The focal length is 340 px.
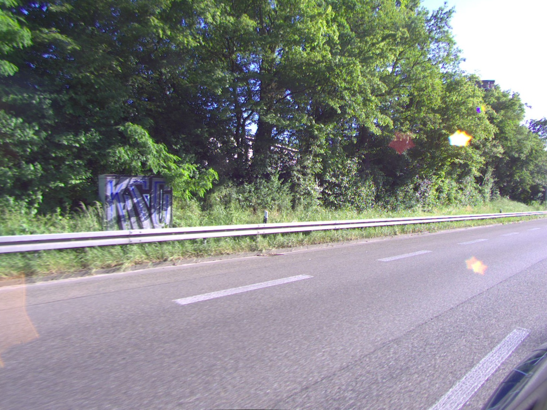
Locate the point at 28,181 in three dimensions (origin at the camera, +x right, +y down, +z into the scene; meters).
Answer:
(-6.85, -0.64, 9.06)

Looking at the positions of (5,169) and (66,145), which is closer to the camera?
(5,169)

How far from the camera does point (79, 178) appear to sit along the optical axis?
9.87 m

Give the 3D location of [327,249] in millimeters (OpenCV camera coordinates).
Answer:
(1693, 1368, 10967)

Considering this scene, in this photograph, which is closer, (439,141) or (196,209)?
(196,209)

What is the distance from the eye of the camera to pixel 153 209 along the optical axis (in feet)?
33.9

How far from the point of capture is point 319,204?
62.4 ft

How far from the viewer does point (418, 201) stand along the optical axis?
83.4 feet

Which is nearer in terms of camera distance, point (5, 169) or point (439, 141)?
point (5, 169)

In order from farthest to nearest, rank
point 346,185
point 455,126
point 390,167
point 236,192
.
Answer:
point 455,126 → point 390,167 → point 346,185 → point 236,192

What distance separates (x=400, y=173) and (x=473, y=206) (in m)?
15.1

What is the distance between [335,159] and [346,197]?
2273 mm

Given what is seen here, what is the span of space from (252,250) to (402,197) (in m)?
16.9

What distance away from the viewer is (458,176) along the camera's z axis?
33.7 m

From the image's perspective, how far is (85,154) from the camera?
32.7ft

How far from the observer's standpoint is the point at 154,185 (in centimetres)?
1030

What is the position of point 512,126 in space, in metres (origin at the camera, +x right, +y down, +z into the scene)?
(23.91, -7.61, 35.57)

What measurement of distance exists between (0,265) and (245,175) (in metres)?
11.1

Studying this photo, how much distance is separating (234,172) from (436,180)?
60.6 ft

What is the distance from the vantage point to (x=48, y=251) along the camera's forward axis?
6.68m

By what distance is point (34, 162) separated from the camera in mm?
9619

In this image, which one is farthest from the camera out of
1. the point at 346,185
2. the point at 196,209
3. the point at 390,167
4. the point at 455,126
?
the point at 455,126

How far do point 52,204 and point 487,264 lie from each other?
11.6 meters
